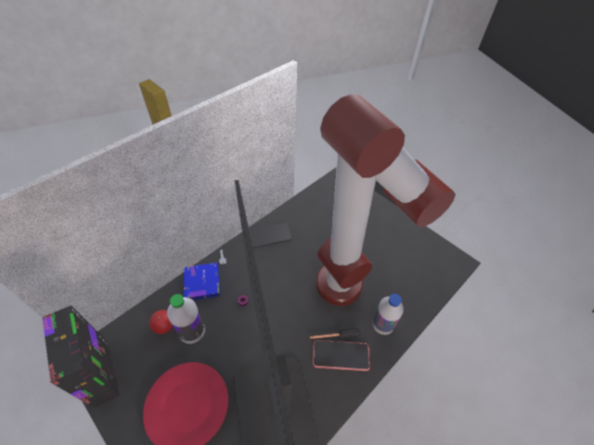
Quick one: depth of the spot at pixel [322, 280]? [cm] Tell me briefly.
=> Roughly 106.1cm.
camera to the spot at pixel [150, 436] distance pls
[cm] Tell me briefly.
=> About 82.0cm.
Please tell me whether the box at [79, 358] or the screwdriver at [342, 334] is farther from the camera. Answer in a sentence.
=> The screwdriver lies farther out.
